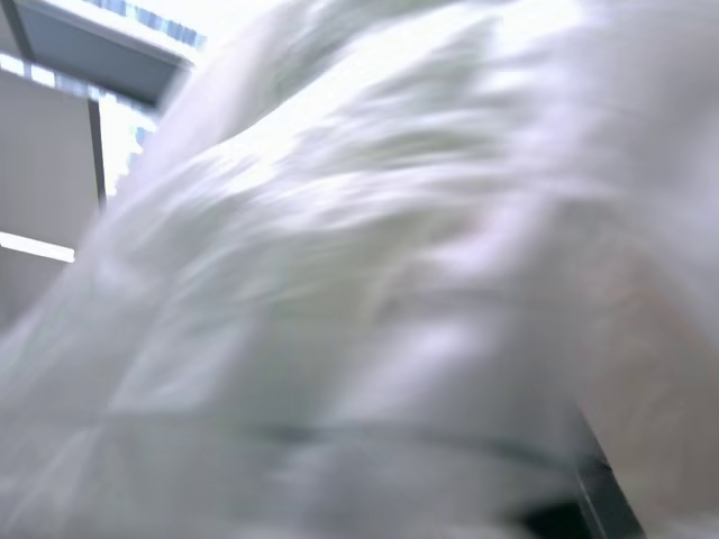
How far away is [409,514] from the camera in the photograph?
0.222 feet

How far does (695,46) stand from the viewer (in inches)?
3.99

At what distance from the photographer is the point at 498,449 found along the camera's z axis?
0.070m

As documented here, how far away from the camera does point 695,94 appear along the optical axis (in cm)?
10.7

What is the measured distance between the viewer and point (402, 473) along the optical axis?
7.1 cm

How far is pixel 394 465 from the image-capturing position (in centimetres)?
7.2

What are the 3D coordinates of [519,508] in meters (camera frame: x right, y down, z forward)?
(0.022, 0.032, 0.059)

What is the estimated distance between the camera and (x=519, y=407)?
7.7 centimetres

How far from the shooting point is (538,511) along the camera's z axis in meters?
0.057

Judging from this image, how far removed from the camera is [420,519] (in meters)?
0.067
